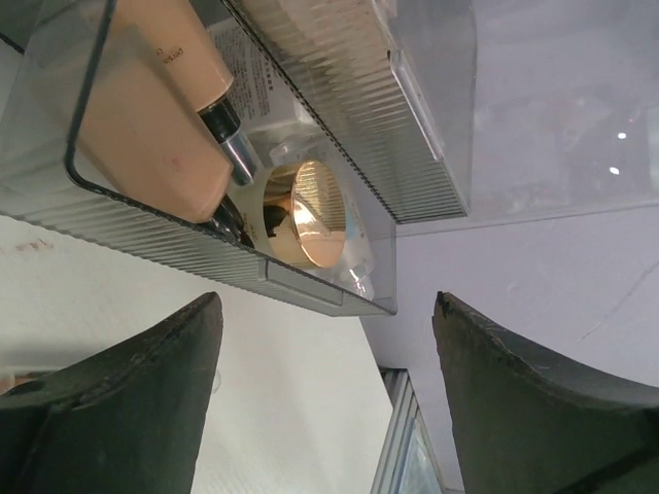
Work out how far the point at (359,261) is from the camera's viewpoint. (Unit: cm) 26.0
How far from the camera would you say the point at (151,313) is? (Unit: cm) 23.4
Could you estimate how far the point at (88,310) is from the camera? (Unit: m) 0.203
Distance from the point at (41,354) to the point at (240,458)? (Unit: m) 0.153
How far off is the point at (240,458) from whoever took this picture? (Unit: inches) 11.3
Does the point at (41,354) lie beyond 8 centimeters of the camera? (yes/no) Yes
